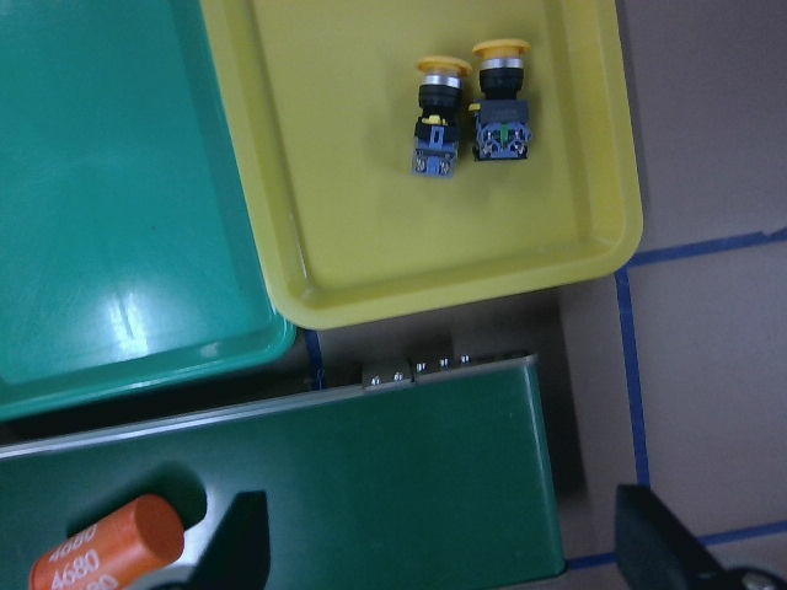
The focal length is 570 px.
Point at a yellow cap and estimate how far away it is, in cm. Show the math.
Location: (498, 48)
Edges: (472, 51), (530, 45)
Size in the image = √((530 - 472)² + (51 - 45)²) = 58 px
Real size ≈ 3.7 cm
Distance from the camera = focal length · real size / size in the image = 570 · 3.7 / 58 = 36.4 cm
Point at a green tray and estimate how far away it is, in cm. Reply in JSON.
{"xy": [132, 288], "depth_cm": 41.8}
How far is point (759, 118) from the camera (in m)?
0.412
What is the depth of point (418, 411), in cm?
36.6
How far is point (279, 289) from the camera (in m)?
0.392
